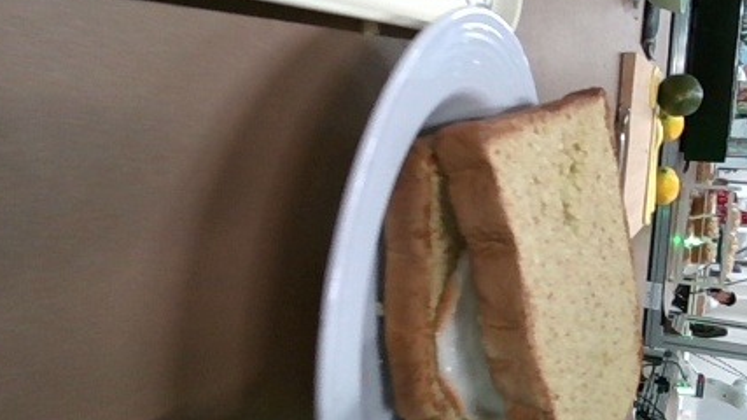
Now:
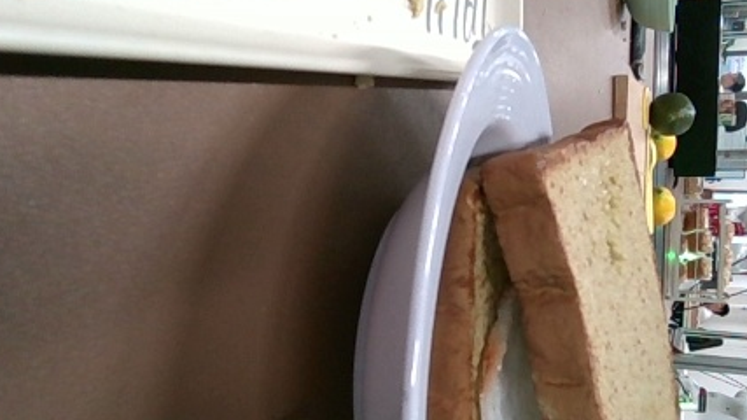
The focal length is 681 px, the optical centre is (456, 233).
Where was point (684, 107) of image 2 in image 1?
[692, 89]
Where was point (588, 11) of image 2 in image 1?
out of view
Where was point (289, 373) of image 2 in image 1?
[291, 267]
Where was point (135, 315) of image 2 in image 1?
[171, 193]
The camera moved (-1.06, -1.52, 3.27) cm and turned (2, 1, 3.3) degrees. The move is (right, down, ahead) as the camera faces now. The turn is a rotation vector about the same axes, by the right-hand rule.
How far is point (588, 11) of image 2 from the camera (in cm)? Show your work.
In image 1: out of view, so can't triangulate
Depth by eye ≈ 58.6 cm
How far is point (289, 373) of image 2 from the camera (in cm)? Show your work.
In image 1: (291, 267)
Lens distortion: small
Without the rotation = (291, 267) rotated by (-2, -1, -3.3) degrees = (281, 301)
Shift in y = 301 - 373 = -72 px
Pixels from centre = 301 - 233 = 68 px
Depth = (focal length × move down - pixels from centre × move ahead) / shift = (681 × (-1.52) - 68 × 3.27) / (-72) = (-1035.12 - 222.36) / (-72) = -1257.48 / (-72) = 17.5 cm
